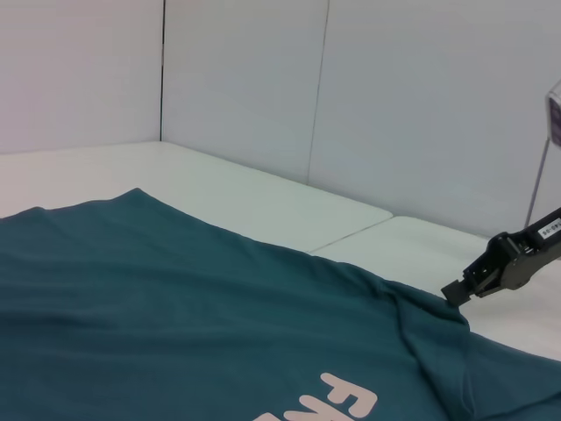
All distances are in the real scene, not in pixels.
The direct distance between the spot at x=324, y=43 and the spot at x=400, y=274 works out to 0.46 m.
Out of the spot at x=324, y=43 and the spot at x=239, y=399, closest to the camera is the spot at x=239, y=399.
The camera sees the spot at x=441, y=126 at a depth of 0.83 m.
